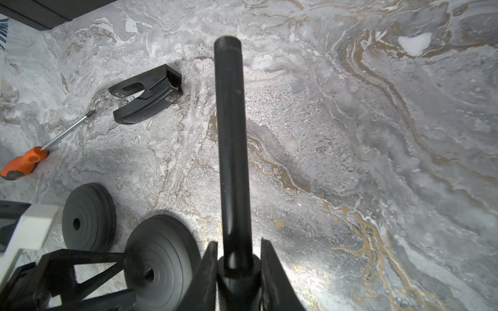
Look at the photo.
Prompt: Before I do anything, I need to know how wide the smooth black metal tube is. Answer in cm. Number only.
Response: 1.3

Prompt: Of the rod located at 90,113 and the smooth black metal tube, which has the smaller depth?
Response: smooth black metal tube

